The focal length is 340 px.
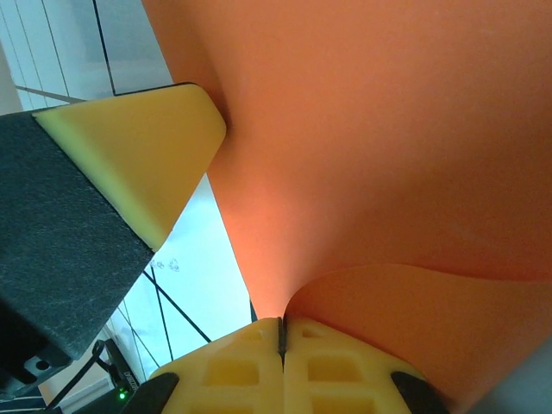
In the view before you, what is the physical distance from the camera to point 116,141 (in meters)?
0.069

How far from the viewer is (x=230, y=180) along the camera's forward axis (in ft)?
0.332

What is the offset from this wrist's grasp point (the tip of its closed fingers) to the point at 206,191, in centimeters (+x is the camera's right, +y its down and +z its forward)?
(-2.6, -4.1, 2.3)

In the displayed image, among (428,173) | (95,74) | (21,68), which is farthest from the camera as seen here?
(21,68)

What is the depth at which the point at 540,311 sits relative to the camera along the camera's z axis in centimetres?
4.9

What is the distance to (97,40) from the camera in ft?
0.509

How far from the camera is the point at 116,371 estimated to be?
415 mm

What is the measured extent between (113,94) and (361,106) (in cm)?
14.0

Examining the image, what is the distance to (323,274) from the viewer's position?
0.081m

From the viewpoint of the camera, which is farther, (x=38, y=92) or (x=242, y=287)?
(x=38, y=92)

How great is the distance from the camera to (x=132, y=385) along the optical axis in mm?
390

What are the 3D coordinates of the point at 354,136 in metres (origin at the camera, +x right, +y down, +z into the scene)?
(0.015, -0.014, 0.064)

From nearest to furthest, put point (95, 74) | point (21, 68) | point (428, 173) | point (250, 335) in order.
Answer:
point (428, 173) < point (250, 335) < point (95, 74) < point (21, 68)

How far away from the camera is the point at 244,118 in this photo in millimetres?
87

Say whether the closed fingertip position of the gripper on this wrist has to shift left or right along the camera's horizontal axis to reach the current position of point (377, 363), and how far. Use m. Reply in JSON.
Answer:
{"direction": "right", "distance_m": 0.018}

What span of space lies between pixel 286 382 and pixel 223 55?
0.076 metres

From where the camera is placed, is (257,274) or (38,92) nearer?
(257,274)

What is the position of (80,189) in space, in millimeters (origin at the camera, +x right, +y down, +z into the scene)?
(-39, -4, 67)

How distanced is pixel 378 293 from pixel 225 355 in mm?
34

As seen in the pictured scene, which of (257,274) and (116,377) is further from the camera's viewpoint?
(116,377)

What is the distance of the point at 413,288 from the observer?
0.208 ft

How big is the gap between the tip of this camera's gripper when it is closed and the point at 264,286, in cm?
1.7

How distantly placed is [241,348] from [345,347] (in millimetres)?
22

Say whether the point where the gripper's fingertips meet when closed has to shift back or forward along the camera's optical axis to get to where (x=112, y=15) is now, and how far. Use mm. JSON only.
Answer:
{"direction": "forward", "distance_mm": 40}

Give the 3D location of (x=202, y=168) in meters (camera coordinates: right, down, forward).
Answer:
(-0.018, -0.010, 0.084)

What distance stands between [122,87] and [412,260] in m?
0.140

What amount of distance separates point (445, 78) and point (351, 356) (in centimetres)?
5.4
